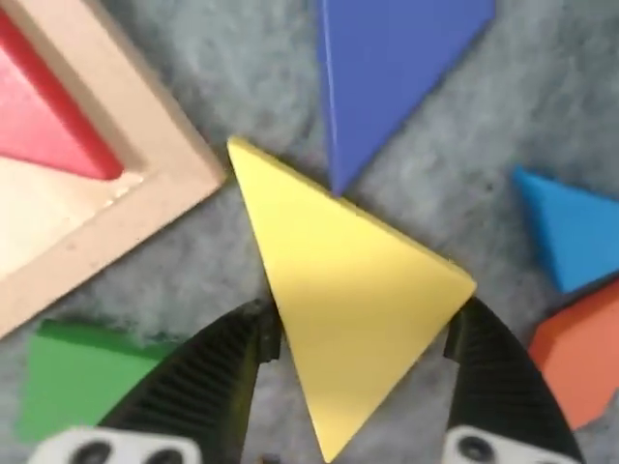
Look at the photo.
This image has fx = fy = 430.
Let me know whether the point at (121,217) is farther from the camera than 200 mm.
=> No
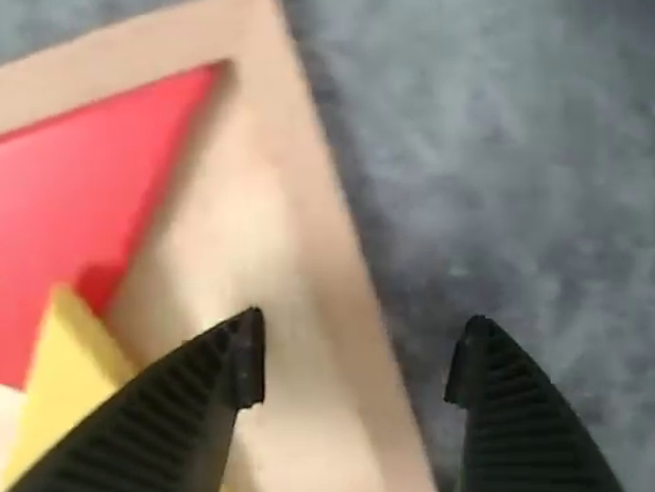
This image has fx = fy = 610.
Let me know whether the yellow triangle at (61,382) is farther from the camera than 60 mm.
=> Yes
